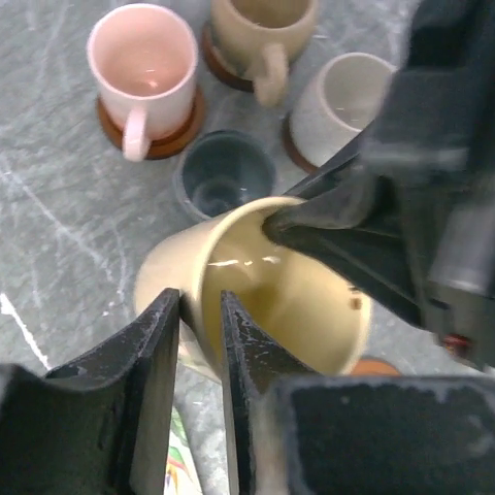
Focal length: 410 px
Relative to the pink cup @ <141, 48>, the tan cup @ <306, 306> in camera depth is closer.
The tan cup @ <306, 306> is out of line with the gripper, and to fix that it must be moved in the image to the left.
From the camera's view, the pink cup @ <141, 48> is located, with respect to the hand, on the left.
